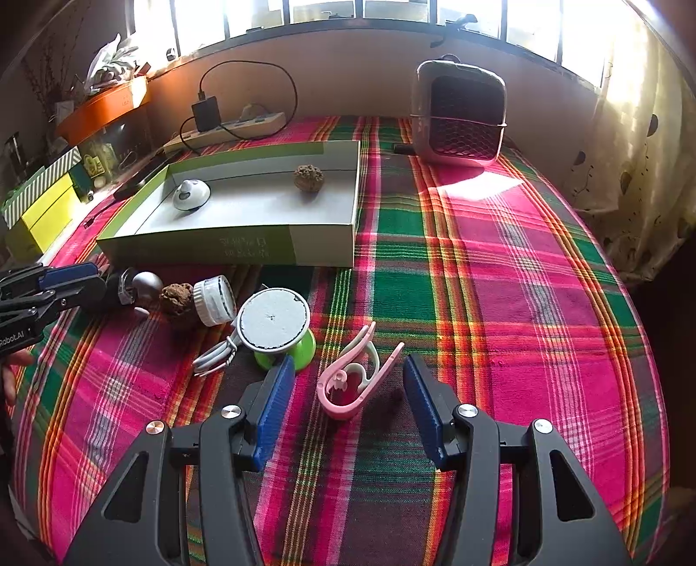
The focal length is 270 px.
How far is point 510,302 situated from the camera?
0.153 meters

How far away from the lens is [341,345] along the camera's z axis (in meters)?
0.140

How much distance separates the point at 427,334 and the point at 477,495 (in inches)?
4.06

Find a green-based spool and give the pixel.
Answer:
[278,326]

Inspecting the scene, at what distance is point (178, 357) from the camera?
13.5cm

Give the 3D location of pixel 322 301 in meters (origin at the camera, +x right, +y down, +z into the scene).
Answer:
(-0.014, 0.006, 0.159)

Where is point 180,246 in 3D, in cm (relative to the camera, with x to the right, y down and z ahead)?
(-12.1, -3.3, 16.7)

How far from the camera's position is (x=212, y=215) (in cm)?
22.6

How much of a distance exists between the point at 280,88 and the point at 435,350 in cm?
55.9

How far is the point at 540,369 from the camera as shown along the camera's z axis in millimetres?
121

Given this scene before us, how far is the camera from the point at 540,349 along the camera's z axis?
12.9 cm

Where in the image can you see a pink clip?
(348, 383)

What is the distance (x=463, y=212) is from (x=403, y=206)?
0.184 feet

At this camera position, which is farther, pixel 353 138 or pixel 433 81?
pixel 353 138

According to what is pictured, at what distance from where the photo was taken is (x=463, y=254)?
181 millimetres

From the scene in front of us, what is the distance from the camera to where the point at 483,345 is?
13.5cm

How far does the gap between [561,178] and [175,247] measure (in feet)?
2.436

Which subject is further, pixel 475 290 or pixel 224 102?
pixel 224 102

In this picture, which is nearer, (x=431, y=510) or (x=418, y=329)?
(x=431, y=510)
